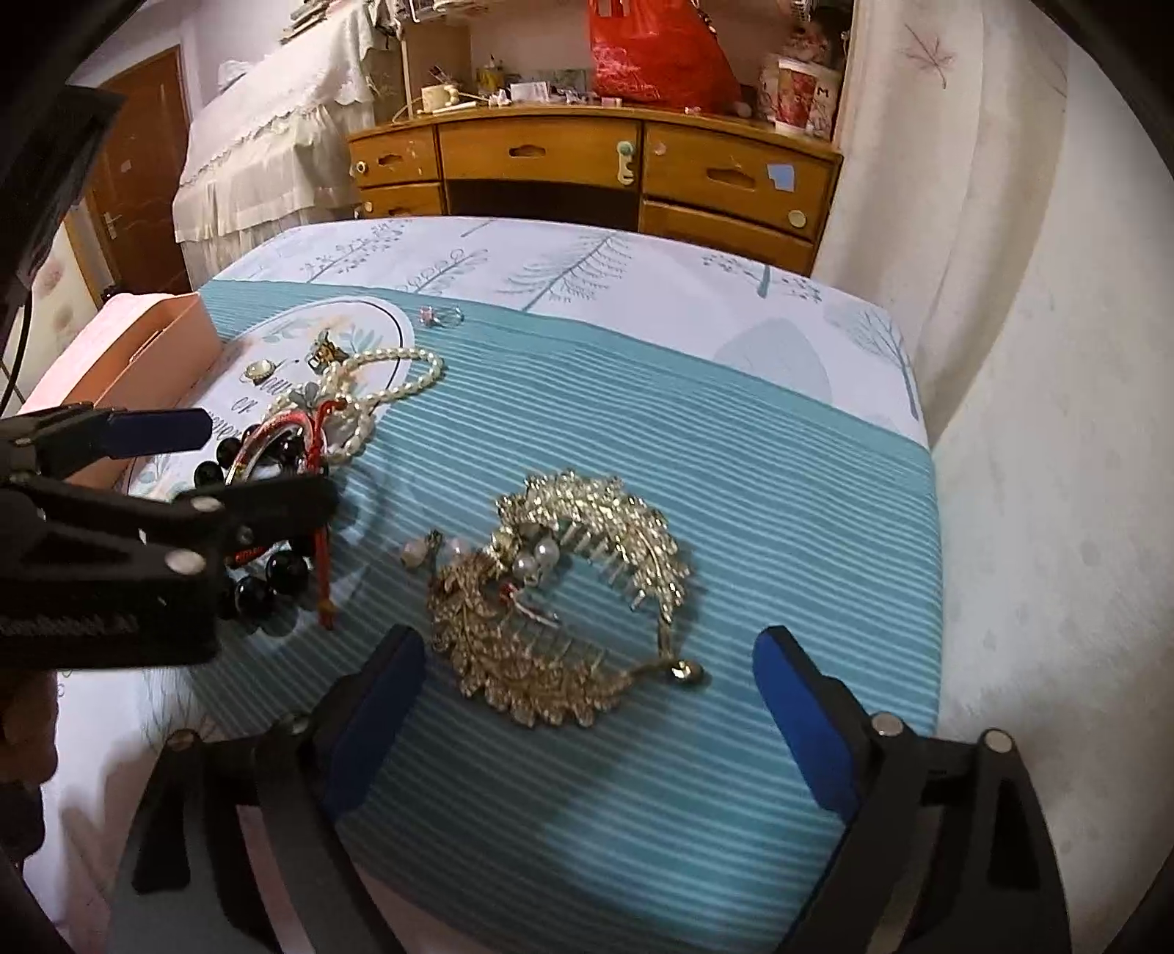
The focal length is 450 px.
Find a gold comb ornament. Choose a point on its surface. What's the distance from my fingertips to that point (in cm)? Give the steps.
Where the fingertips would meet: pixel (593, 629), depth ~ 12.9 cm
Gold comb ornament: pixel (511, 650), depth ~ 11.6 cm
Forward = object depth - fingertip depth = 11.6 - 12.9 = -1.3 cm
Right of the fingertips ~ -2.2 cm
Down from the fingertips ~ 0.3 cm
Total distance = sqrt(forward**2 + right**2 + down**2) = sqrt((-1.3)**2 + (-2.2)**2 + 0.3**2) = 2.6 cm
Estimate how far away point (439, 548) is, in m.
0.138
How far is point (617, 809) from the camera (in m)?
0.094
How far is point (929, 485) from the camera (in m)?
0.155
